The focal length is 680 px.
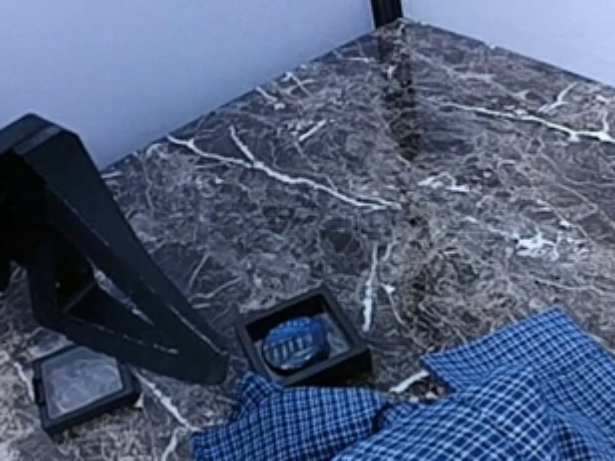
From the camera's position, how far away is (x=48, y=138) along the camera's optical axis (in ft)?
0.593

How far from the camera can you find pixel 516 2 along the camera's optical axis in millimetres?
698

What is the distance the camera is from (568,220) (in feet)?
1.626

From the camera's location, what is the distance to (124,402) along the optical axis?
43.2cm

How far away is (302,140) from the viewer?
652 mm

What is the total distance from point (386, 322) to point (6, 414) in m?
0.276

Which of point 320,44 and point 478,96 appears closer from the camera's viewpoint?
point 478,96

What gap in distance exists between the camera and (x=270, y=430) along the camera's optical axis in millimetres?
364

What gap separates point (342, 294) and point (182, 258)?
0.144m

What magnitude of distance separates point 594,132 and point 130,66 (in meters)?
0.474

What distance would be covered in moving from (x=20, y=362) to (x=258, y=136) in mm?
322

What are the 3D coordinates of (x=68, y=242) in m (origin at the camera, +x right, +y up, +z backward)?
(-0.067, -0.003, -0.185)

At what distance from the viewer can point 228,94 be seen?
0.797m

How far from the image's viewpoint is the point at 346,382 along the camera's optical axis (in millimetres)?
419

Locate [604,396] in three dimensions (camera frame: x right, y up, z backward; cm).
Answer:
(17.1, -9.5, -36.1)

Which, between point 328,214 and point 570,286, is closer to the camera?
point 570,286

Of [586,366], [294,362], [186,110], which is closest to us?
[586,366]

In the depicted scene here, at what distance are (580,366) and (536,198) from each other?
0.178 meters

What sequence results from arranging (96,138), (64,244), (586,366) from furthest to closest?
(96,138), (586,366), (64,244)

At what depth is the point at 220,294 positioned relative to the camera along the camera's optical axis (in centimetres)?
50.5

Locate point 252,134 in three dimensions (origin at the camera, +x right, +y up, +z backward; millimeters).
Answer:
(-55, 97, -684)

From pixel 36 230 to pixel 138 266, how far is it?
4.0 centimetres

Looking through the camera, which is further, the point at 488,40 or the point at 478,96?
the point at 488,40
